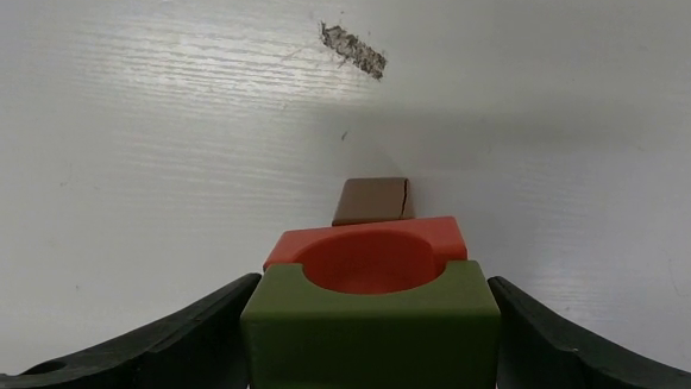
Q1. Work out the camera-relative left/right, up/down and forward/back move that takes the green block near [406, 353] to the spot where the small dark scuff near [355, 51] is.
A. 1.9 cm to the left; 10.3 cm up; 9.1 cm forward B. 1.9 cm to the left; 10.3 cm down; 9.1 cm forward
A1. A

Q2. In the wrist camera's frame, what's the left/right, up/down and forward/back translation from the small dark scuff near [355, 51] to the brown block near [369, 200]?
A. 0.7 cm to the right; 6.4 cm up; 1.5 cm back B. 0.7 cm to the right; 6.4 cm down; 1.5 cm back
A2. B

